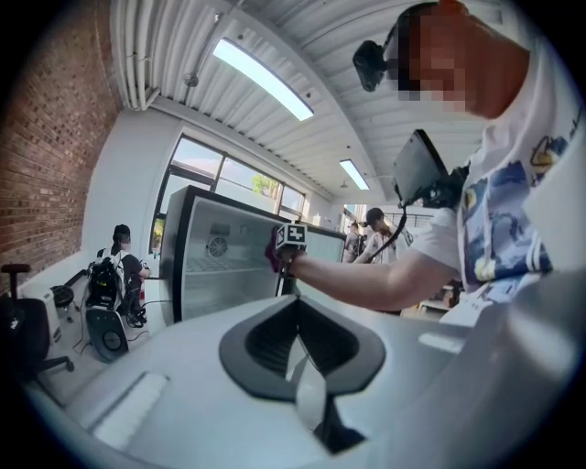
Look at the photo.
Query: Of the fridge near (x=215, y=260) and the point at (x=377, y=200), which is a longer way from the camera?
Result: Farther: the point at (x=377, y=200)
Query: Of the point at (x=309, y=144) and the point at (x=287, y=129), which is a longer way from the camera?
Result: Farther: the point at (x=309, y=144)
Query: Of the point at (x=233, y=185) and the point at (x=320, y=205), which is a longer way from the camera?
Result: Farther: the point at (x=320, y=205)
